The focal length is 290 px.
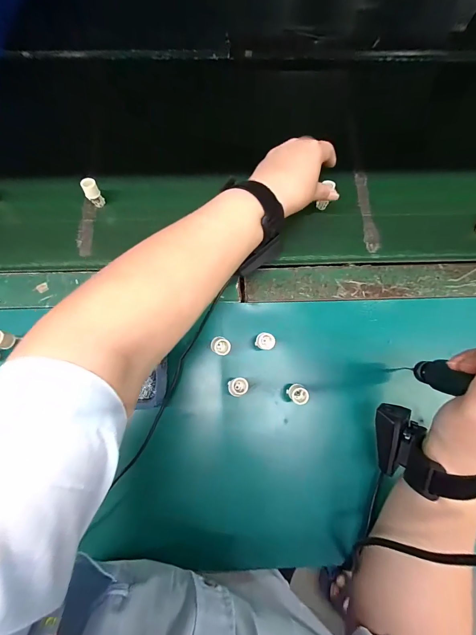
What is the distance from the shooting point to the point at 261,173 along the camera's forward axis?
33.0 centimetres

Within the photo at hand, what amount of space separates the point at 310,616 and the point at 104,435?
279 millimetres

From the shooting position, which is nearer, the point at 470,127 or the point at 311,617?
the point at 311,617

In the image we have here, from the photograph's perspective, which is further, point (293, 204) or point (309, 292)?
point (309, 292)

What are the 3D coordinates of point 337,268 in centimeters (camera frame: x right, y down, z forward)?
(13.8, -6.8, 40.6)

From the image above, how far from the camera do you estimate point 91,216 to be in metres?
0.427

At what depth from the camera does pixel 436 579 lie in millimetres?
272

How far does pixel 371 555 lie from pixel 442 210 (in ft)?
1.614

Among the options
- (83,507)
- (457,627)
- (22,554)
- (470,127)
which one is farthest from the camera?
(470,127)

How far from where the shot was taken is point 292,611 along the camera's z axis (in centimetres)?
28.1

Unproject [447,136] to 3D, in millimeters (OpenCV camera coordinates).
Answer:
(390, -337, 545)

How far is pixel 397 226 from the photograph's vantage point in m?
0.504

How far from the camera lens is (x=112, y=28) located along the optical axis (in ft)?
2.034

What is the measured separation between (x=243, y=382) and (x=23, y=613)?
235 mm

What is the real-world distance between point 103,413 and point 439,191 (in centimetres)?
57.9

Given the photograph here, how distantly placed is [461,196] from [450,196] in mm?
14

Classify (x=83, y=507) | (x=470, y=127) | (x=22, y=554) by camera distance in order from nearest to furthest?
(x=22, y=554), (x=83, y=507), (x=470, y=127)

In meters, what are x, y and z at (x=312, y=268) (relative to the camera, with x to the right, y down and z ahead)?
(0.104, -0.068, 0.405)

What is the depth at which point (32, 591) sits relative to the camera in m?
0.131

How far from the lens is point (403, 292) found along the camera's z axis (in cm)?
39.9

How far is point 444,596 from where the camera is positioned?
26.8 cm

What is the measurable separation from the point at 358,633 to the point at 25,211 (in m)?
0.689
